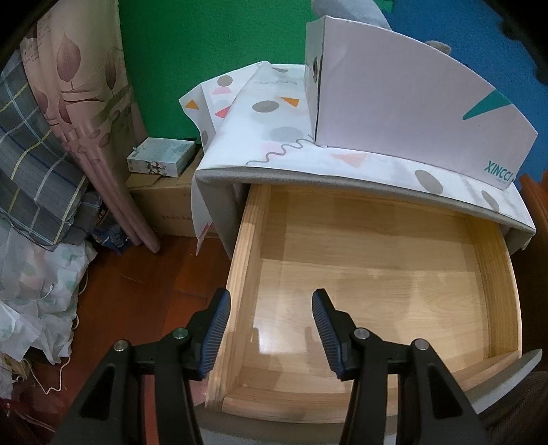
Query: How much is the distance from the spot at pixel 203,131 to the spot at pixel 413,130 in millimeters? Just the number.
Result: 385
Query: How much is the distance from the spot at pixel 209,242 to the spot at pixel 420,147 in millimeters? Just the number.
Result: 631
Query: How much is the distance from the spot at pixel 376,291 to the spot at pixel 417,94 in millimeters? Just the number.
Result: 228
